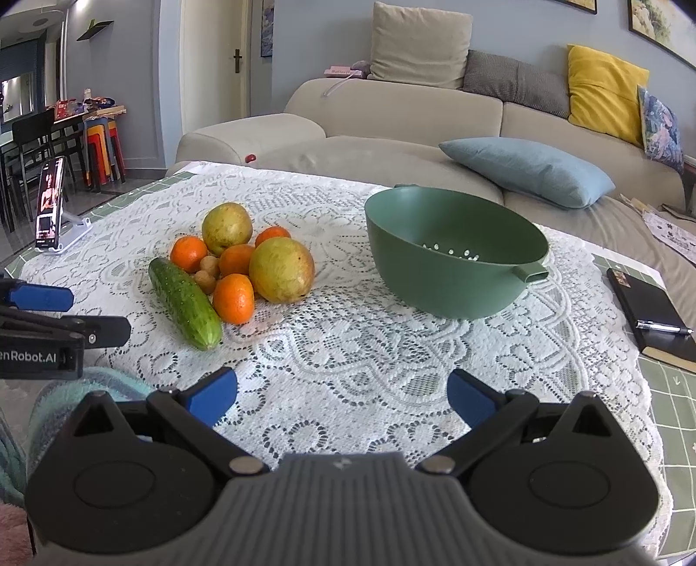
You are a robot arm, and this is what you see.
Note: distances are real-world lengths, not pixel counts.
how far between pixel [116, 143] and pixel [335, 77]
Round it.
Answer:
I'd say 2.01 m.
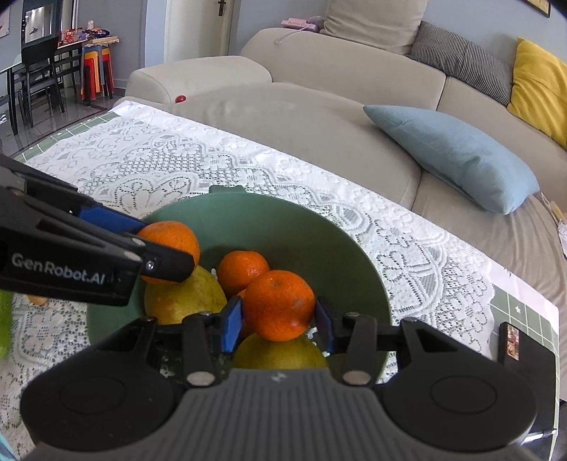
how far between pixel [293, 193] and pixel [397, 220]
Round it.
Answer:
I'd say 0.16 m.
